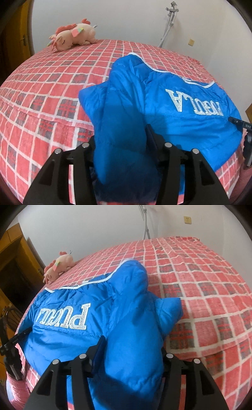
Which one's further back, the pink plush unicorn seen at column 74, row 36 or the red checked cover seen at column 47, row 94?
The pink plush unicorn
Which one's further back, the blue padded jacket seen at column 181, row 107 or the point at column 56, row 46?
The point at column 56, row 46
Which one's further back, the point at column 90, row 98 or the point at column 122, row 109?
The point at column 90, row 98
Which one's further back, the point at column 56, row 136 or the point at column 56, row 41?
The point at column 56, row 41
